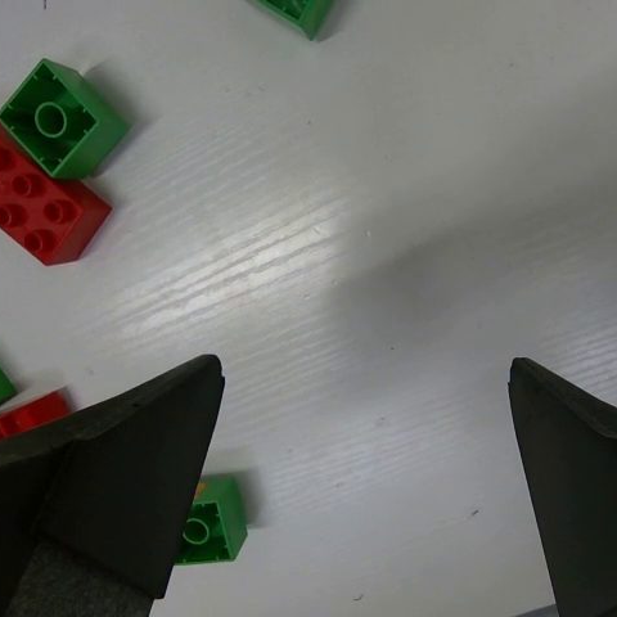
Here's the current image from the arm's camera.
Would the centre of the photo get closer to the red long lego at (53, 217) if the red long lego at (53, 217) were nudged slightly rightward?
A: yes
B: no
Answer: A
If someone slid the red long lego at (53, 217) farther out on the gripper's same side, would it move right or left as seen by the camera?
A: right
B: left
Answer: B
If each object's y is its pixel distance from the top edge of the image, which is nearer zero, the green brick at (61, 121) or the red long lego at (53, 217)?
A: the red long lego
B: the green brick
Answer: B
Using the usual image convention with the origin at the top-left corner, which has a greater row index: the red long lego at (53, 217) or the green brick at (61, 121)?
A: the red long lego
B: the green brick
Answer: A
